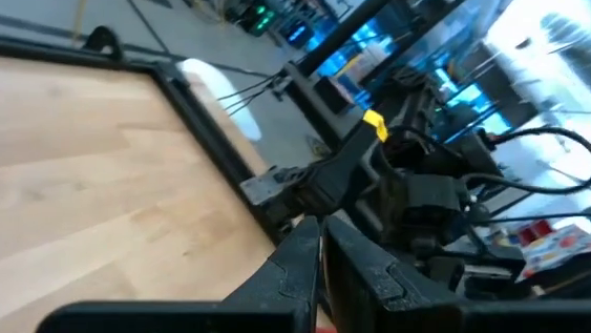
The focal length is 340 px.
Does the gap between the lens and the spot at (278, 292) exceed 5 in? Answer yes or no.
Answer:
No
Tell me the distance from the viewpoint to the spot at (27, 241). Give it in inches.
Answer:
Depth: 12.3 in.
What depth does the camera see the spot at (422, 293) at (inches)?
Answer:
2.4 in from the camera.
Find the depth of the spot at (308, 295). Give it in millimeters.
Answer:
It's about 60 mm away.
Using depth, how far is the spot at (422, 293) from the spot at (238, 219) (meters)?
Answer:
About 0.545 m.
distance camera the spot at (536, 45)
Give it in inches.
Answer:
About 153.9 in.
